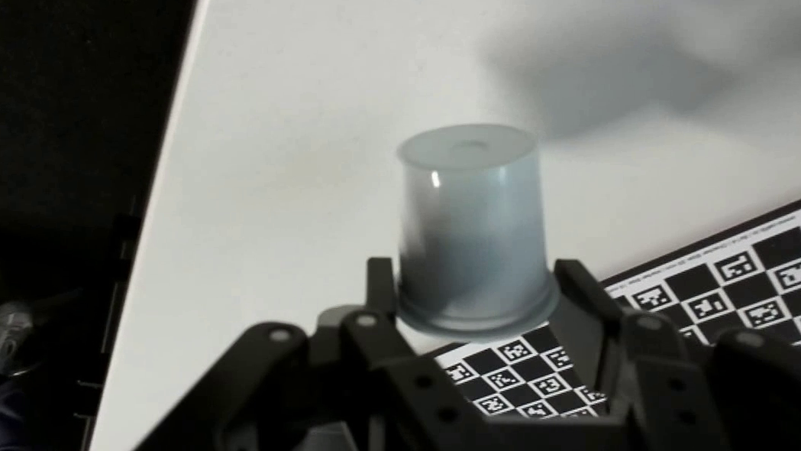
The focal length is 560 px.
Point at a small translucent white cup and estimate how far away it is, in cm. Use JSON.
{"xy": [473, 222], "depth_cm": 13.8}
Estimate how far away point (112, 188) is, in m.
1.50
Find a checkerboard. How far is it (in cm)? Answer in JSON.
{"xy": [710, 300], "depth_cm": 28.8}
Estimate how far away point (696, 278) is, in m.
0.28
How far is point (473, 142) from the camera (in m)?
0.15
